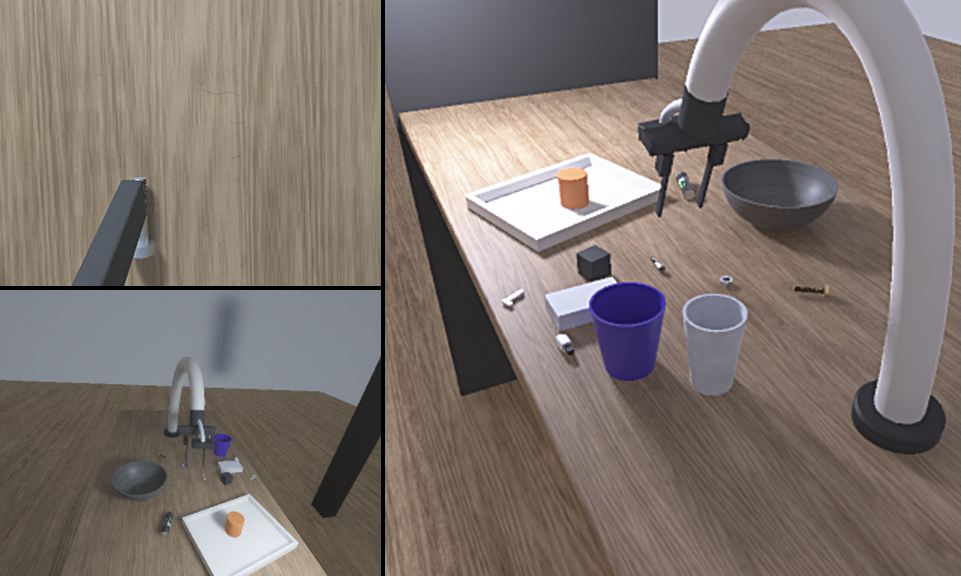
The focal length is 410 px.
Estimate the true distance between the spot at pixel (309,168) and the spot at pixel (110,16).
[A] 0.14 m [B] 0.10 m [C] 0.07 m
B
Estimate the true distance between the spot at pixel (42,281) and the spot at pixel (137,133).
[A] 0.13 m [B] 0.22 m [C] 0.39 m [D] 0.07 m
D
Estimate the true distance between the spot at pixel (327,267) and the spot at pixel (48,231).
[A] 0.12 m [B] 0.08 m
A
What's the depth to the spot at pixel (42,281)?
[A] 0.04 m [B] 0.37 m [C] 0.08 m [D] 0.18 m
D
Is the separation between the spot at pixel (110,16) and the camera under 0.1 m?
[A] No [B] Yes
A
